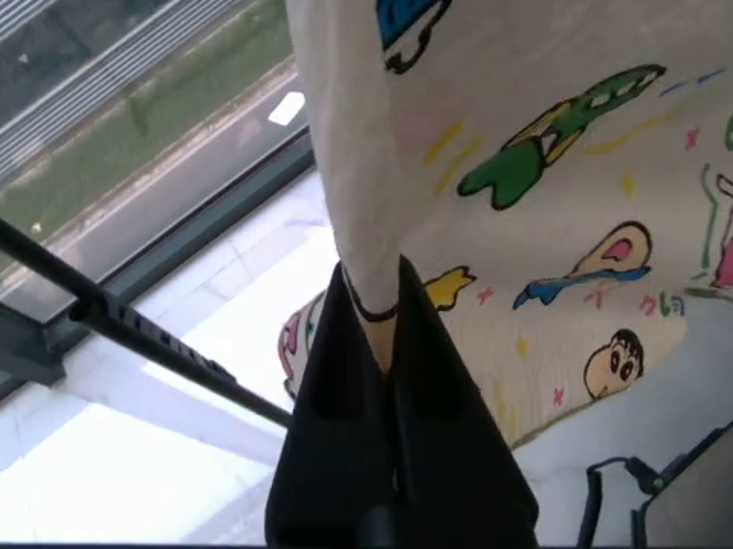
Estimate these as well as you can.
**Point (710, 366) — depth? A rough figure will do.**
The camera is separated from point (710, 366) by 40 inches.

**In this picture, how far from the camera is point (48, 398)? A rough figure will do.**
The estimated depth of point (48, 398) from the camera is 52 inches.

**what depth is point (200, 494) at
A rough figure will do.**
The range from the camera to point (200, 494) is 43 inches.

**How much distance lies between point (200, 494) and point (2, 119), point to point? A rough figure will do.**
The vector from point (200, 494) to point (2, 119) has a length of 36 inches.

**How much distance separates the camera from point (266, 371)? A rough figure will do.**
The picture puts point (266, 371) at a depth of 47 inches.

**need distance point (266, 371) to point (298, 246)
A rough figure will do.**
The real-world distance between point (266, 371) and point (298, 246) is approximately 14 inches.

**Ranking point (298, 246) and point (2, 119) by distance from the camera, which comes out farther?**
Looking at point (298, 246) and point (2, 119), the one further back is point (298, 246).

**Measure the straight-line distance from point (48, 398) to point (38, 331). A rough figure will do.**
Point (48, 398) and point (38, 331) sit about 8 inches from each other.

